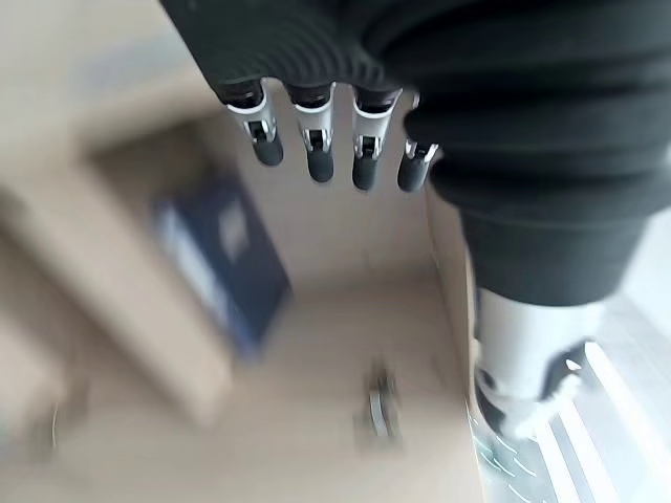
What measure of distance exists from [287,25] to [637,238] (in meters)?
0.071

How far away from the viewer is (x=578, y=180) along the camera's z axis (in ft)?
0.157

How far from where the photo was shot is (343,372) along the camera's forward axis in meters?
0.459

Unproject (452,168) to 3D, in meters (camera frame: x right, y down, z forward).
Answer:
(0.020, -0.019, 0.061)

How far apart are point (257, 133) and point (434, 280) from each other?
445mm

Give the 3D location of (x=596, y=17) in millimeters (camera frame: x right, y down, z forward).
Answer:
(29, -28, 37)

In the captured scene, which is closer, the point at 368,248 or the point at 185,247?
the point at 185,247

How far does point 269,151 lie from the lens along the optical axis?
0.615 ft

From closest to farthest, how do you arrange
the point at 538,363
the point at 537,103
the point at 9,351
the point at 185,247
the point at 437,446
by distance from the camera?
1. the point at 537,103
2. the point at 538,363
3. the point at 437,446
4. the point at 185,247
5. the point at 9,351

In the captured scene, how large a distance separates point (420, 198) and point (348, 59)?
0.525 m

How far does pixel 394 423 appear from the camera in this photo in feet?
1.280

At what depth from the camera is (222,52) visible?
0.078 metres

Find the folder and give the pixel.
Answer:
(225, 262)

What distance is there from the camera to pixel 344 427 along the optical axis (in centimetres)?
39.9

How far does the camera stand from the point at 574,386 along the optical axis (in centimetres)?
7.0

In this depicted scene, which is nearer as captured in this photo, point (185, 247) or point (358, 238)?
point (185, 247)

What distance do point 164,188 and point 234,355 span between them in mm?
269

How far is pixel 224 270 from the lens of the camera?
485 mm
